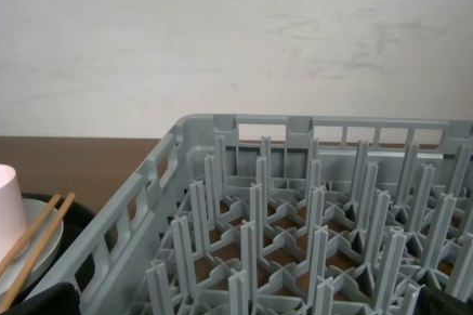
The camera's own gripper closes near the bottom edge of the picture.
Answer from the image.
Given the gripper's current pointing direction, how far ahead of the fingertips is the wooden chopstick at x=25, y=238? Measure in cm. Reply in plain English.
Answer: The along-axis distance from the fingertips to the wooden chopstick at x=25, y=238 works out to 21.4 cm.
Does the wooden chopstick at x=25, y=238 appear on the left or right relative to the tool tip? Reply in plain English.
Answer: Relative to the end effector, the wooden chopstick at x=25, y=238 falls on the left.
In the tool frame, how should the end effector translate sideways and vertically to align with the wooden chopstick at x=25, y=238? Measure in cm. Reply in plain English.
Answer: Aligning the claw with the wooden chopstick at x=25, y=238 in the gripper's frame takes 21.9 cm to the left and 13.1 cm down.
